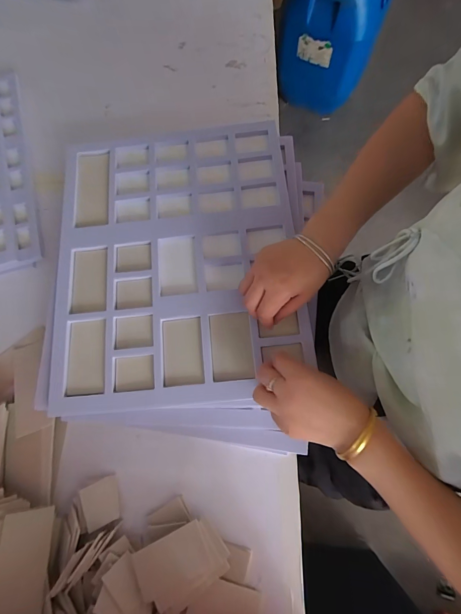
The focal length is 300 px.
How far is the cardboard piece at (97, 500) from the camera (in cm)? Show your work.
Endpoints: (95, 481), (106, 525)
True size ≈ 6.2 cm
Apparent size = √((106 − 95)² + (525 − 481)²) = 45 px
Distance from the camera = focal length × true size / apparent size = 300 × 6.2 / 45 = 41.3 cm
